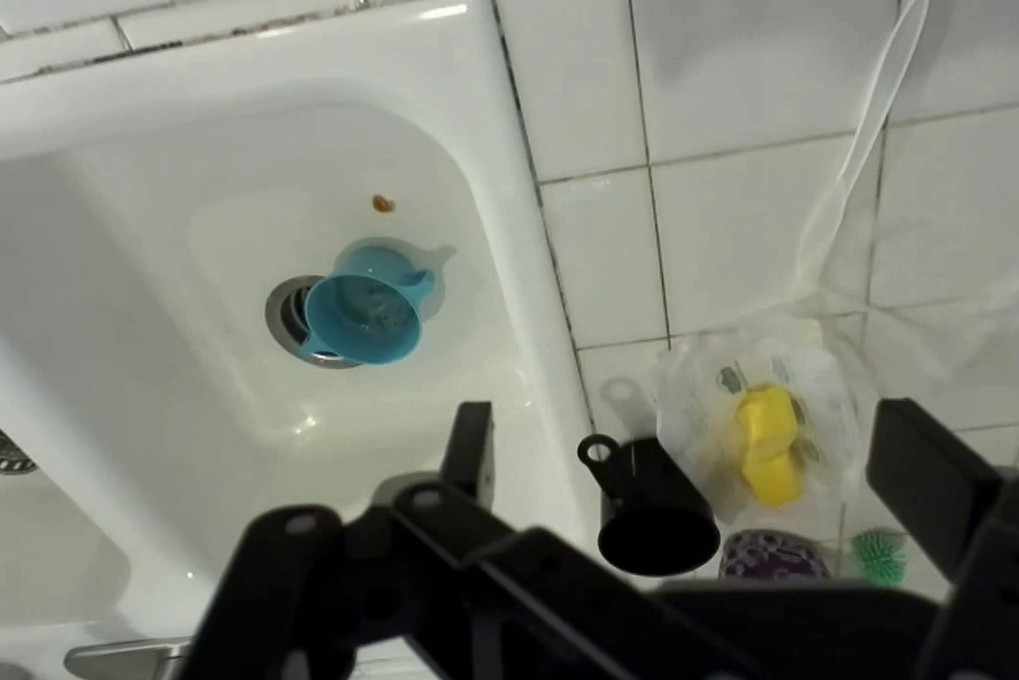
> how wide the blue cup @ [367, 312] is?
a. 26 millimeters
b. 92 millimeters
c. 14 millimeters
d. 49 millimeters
b
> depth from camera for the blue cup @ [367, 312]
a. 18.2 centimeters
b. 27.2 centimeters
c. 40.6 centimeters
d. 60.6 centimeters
d
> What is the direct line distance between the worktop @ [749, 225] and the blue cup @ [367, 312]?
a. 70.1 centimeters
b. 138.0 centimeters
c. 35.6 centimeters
c
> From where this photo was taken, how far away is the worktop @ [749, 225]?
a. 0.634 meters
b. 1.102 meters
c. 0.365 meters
c
